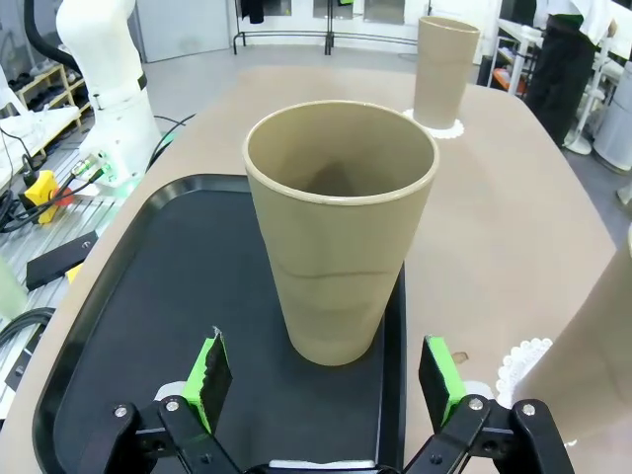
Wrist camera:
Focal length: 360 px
Can you tell how far the surface at <419, 354> is from the camera? (Unit: millimeters) No need to be exact.
253
Check whether the distance from the camera to the surface at <106, 102> is below 1000 millimetres. Yes or no?
yes
Estimate depth: the surface at <88, 197>. (Unit: millimeters) No need to be exact.
589
